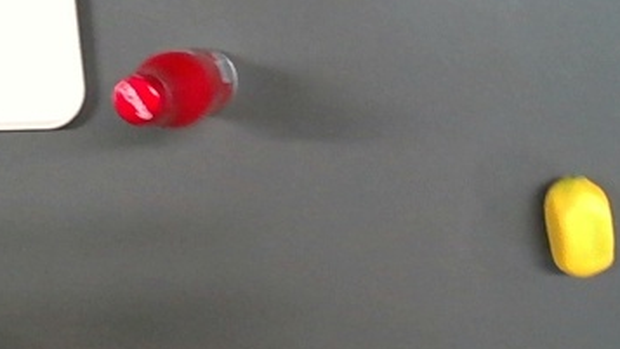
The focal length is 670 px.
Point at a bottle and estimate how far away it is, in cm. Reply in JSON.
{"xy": [179, 85], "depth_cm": 40.2}
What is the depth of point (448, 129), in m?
0.541
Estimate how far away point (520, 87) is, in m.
0.529
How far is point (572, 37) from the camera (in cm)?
51.7
